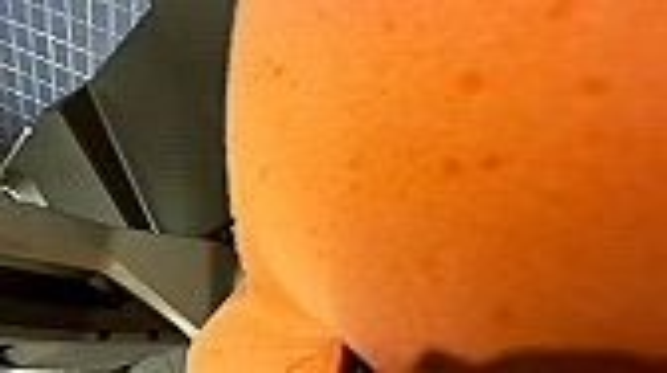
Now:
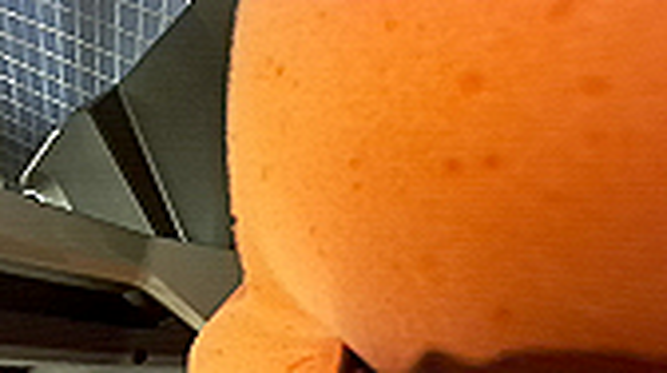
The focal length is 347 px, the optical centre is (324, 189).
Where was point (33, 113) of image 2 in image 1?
[6, 109]
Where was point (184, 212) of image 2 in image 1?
[156, 205]
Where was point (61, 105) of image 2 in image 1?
[34, 101]
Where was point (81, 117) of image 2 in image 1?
[53, 117]
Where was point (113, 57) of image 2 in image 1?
[85, 53]
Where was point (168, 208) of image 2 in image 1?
[140, 202]
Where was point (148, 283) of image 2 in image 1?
[111, 269]
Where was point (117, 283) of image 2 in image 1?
[83, 270]
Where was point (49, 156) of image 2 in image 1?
[22, 156]
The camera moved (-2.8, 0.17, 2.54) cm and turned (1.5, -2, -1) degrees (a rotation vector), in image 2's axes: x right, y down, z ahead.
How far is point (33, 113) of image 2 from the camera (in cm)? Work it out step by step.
Same point in image 1: (6, 109)
Lens distortion: small
With the camera's turn undone = (6, 109) rotated by (-1.5, 2, 1) degrees = (31, 116)
Shift in y = 116 − 113 = 3 px, too small to triangulate
Depth by eye ≈ 84.7 cm
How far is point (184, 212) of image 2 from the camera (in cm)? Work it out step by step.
Same point in image 1: (156, 205)
Lens distortion: small
With the camera's turn undone = (156, 205) rotated by (-1.5, 2, 1) degrees = (170, 211)
Shift in x = 170 − 184 = -14 px
Pixels from centre = 170 − 324 = -154 px
Depth = (focal length × move right − pixels from centre × move ahead) ÷ shift = (347 × (-2.8) − (-154) × 2.54) ÷ (-14) = (-971.6 − (-391.16)) ÷ (-14) = -580.44 ÷ (-14) = 41.5 cm
